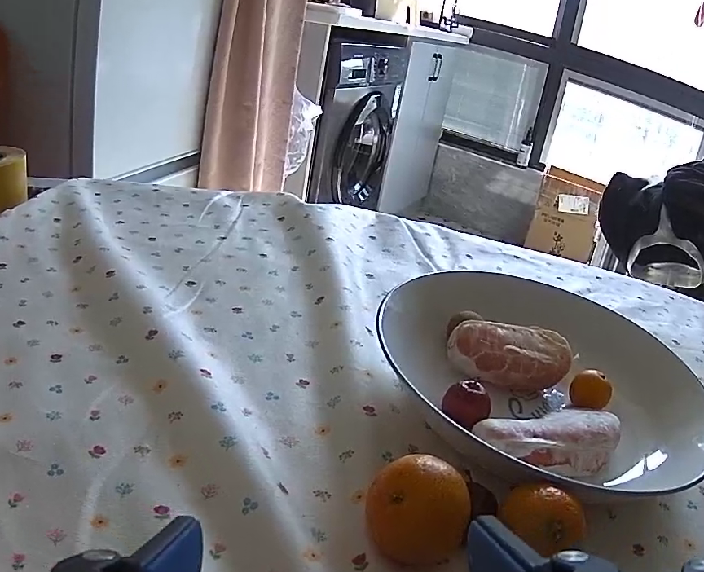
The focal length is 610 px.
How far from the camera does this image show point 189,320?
0.352 m

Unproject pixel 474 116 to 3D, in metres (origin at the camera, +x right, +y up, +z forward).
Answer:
(0.596, 0.846, 2.869)

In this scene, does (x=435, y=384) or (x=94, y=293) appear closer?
(x=435, y=384)

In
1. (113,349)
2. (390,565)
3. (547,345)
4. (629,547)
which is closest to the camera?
(390,565)

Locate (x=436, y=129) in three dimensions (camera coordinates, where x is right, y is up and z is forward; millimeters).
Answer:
(393, 745, 2779)

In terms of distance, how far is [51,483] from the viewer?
22.2 cm

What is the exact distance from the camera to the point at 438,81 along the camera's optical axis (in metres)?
2.563

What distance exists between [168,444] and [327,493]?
0.075 metres

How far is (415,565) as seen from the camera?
0.215 m

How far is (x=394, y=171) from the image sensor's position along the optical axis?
2441mm

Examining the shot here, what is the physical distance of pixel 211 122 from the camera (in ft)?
4.043

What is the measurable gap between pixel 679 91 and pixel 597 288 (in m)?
2.429

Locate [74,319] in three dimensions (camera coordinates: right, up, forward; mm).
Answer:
(-166, -16, 337)

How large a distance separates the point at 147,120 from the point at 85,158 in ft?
0.508

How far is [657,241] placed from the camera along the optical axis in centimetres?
118.3

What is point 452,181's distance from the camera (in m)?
2.941

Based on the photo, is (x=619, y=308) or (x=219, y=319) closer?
(x=219, y=319)

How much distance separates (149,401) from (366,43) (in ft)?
5.664

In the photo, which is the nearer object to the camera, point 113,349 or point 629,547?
point 629,547

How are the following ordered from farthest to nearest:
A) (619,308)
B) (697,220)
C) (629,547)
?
1. (697,220)
2. (619,308)
3. (629,547)

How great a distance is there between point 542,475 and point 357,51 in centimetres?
171.8

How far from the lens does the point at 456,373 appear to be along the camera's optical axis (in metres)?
0.342

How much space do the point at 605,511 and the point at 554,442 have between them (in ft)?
0.153
